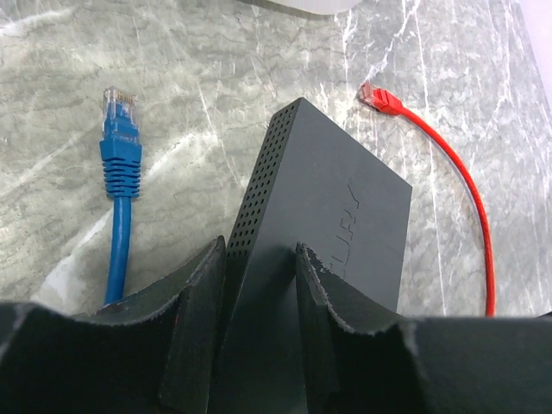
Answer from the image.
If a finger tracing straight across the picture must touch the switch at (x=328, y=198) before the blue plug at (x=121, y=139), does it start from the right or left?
right
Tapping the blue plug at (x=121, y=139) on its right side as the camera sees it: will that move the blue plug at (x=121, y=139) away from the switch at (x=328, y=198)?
yes
